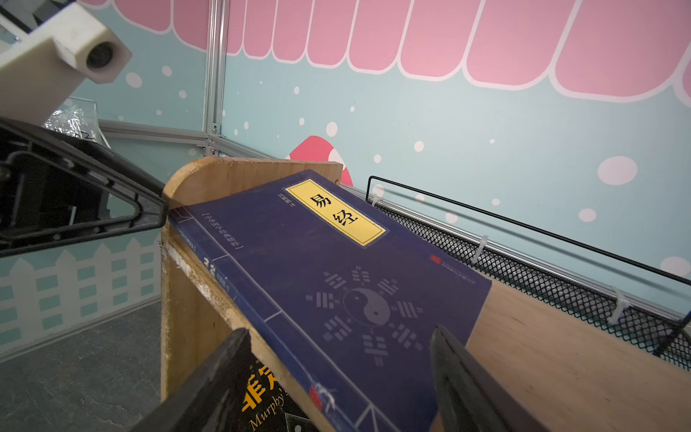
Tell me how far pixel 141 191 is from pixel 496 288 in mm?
270

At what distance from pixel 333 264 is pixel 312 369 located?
6.2cm

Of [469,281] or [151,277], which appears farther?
[151,277]

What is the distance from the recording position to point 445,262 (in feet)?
0.57

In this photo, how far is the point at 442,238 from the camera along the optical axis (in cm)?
35.6

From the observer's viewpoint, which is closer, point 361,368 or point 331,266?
point 361,368

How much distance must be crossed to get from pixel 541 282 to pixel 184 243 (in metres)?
0.38

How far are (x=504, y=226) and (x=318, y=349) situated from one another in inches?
13.45

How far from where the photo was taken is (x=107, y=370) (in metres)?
0.48

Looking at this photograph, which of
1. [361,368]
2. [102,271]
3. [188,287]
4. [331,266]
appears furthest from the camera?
[102,271]

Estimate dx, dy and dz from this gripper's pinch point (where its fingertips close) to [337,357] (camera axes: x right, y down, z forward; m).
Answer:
(0.000, 0.009, 0.008)

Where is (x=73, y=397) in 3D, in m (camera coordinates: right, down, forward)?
(-0.472, 0.317, 0.429)

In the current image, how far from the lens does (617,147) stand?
0.28 m

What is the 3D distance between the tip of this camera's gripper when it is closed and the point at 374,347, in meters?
0.02

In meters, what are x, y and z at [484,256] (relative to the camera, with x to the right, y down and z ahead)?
(0.197, 0.062, 0.327)

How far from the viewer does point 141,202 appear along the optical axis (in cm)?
14.0

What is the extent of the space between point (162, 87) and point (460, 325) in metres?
0.74

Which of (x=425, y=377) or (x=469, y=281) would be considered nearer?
(x=425, y=377)

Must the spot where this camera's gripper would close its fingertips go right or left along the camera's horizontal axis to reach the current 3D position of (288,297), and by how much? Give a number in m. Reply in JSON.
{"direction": "left", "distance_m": 0.026}

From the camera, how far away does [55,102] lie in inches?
6.07

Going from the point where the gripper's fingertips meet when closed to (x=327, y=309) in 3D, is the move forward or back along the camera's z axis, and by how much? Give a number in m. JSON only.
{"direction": "forward", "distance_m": 0.029}

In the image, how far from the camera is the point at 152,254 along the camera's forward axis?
0.69 metres

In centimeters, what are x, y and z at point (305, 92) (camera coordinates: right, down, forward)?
(-7.4, -23.2, 52.1)

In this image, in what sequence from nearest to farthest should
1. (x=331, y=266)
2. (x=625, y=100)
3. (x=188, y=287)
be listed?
(x=331, y=266)
(x=188, y=287)
(x=625, y=100)

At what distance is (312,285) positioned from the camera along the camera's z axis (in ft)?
0.45

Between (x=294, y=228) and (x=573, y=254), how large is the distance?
0.35 metres

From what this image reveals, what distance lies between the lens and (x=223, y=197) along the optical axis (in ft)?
0.63
